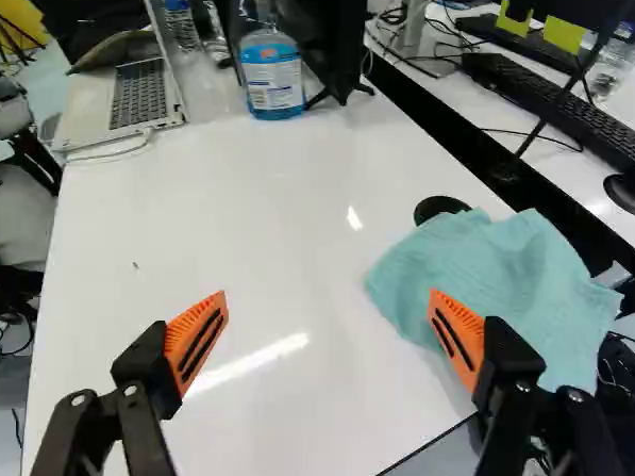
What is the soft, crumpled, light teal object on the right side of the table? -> It is a piece of cloth.
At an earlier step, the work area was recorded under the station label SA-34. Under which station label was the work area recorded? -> The work area was recorded under the station label SA-34.
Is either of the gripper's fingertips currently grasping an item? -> No, neither is.
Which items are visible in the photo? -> The photo shows a laptop, bottles, a cloth, keyboards, cables, white tables and a gripper with orange fingertips.
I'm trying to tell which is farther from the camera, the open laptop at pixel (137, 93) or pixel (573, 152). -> The open laptop at pixel (137, 93)
